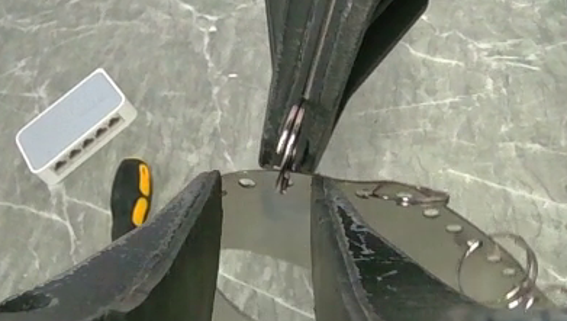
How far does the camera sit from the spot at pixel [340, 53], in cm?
14.2 cm

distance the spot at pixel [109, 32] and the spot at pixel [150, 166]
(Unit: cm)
20.9 cm

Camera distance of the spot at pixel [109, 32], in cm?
66.7 cm

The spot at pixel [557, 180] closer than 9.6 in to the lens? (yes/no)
no

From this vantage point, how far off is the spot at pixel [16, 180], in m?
0.586 m

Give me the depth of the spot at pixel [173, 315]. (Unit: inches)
3.5 in

